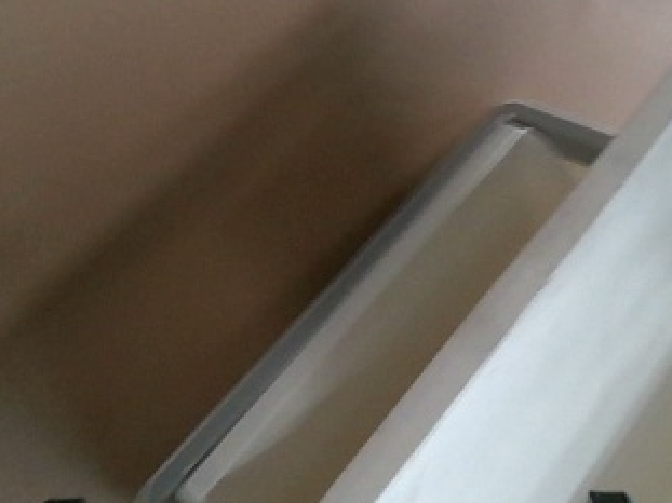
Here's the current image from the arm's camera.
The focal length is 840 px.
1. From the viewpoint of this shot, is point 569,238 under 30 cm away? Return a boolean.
True
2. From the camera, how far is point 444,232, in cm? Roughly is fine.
Roughly 42 cm.
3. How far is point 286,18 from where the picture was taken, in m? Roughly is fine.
Close to 0.32 m.
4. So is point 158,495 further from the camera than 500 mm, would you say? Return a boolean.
False
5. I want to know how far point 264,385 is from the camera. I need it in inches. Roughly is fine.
15 in or so.
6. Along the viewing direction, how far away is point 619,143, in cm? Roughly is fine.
It's roughly 26 cm from the lens.
